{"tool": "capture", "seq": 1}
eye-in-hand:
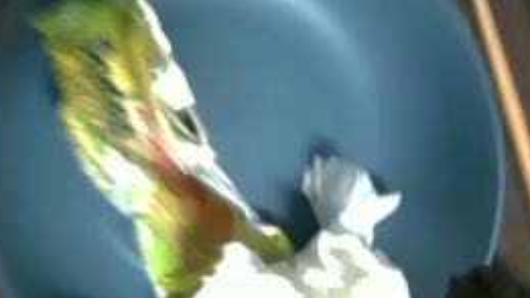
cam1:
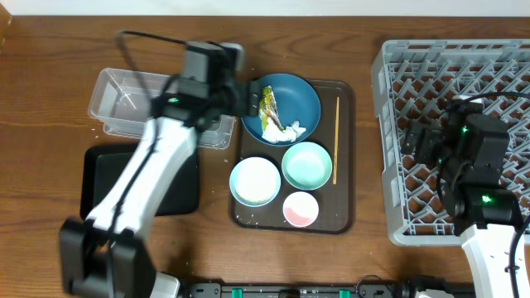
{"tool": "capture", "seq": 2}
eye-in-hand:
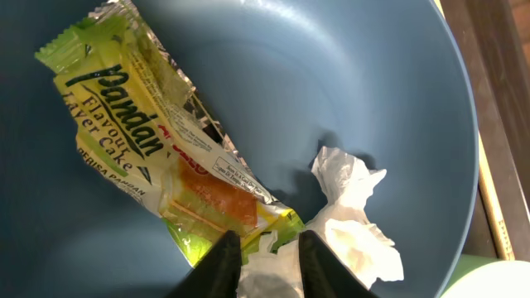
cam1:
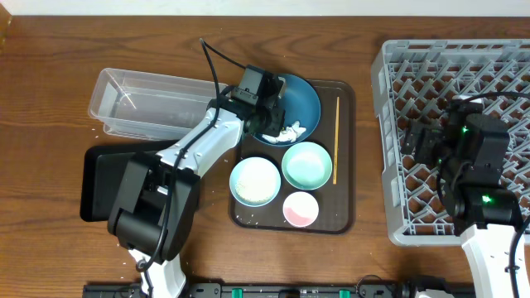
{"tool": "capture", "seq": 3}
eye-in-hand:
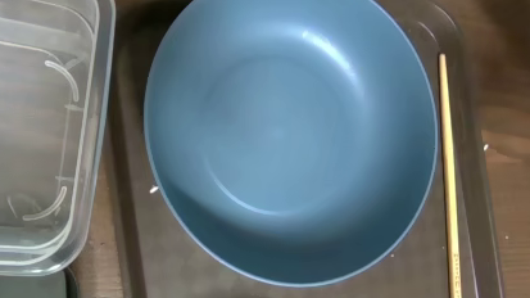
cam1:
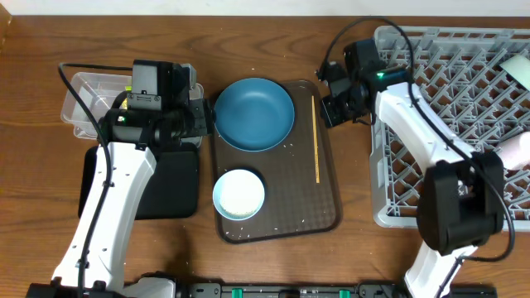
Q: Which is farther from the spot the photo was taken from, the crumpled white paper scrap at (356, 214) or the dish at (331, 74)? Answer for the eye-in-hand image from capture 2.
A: dish
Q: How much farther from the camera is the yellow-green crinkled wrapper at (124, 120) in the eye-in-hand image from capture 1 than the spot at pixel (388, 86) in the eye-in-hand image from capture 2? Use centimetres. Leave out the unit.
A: 10.3
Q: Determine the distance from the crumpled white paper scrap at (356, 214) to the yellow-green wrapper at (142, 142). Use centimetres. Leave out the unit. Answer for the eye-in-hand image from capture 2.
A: 9.8
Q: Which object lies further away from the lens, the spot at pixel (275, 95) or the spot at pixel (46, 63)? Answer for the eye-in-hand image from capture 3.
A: spot at pixel (275, 95)
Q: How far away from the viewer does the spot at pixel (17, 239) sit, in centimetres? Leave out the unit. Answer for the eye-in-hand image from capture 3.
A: 23.8
